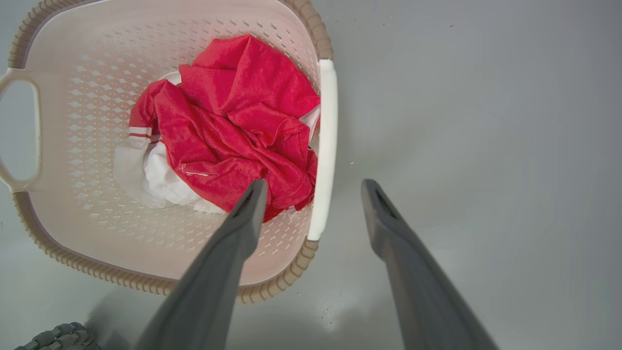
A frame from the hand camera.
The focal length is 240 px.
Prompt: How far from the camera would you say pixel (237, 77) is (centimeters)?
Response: Approximately 26.4 centimeters.

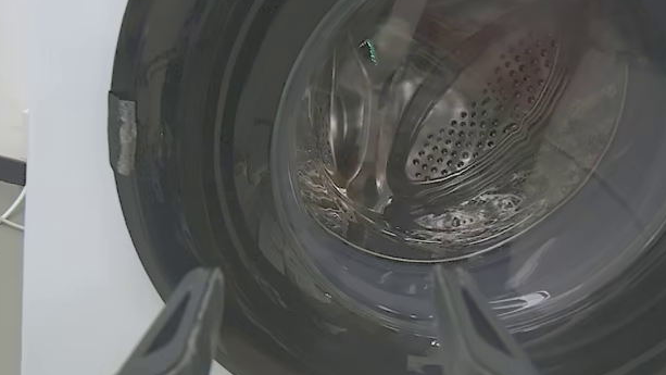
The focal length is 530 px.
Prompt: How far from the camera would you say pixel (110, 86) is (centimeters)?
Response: Approximately 32.8 centimeters.

